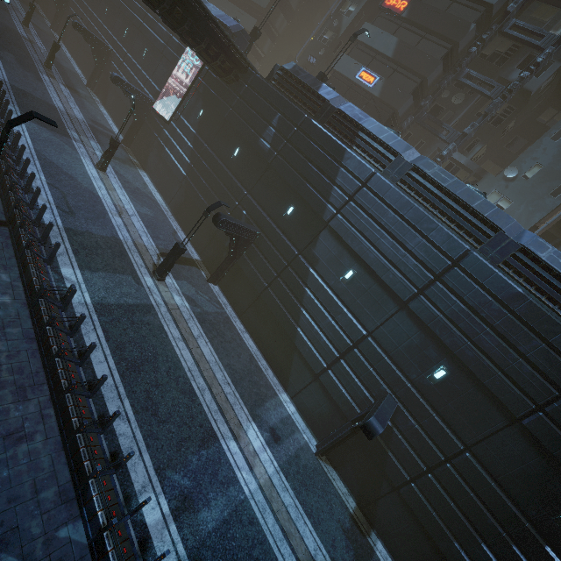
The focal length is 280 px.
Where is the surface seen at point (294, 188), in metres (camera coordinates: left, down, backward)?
(-0.83, -5.57, -17.06)

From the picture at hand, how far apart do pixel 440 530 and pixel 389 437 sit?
3826 mm

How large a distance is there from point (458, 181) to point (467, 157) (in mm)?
15062

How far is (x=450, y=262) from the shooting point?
1259 cm

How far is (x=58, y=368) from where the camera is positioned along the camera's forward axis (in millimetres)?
8289

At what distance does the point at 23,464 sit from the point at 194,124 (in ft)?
76.4

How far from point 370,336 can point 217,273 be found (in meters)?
10.5

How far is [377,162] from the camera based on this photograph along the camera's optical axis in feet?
50.1

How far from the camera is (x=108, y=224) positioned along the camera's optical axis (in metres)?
16.1

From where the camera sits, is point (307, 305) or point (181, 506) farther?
point (307, 305)

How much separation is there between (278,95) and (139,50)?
65.5ft

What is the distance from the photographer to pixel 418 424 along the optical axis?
12805mm

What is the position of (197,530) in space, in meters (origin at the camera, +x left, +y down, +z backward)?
(2.49, 7.52, -8.43)

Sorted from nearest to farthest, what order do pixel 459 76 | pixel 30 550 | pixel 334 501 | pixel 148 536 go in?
pixel 30 550
pixel 148 536
pixel 334 501
pixel 459 76

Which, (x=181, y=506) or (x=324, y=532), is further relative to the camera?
(x=324, y=532)

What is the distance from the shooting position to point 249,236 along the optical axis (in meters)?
17.5

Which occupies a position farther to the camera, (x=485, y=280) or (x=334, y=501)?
(x=334, y=501)

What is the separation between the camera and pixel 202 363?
13422 millimetres

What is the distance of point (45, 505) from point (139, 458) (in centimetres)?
241

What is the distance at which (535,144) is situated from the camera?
69.8 ft

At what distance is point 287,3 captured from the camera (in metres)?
36.6

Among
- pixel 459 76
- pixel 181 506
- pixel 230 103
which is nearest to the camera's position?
pixel 181 506

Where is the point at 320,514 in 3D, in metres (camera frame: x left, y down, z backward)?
(-1.69, 9.90, -11.88)
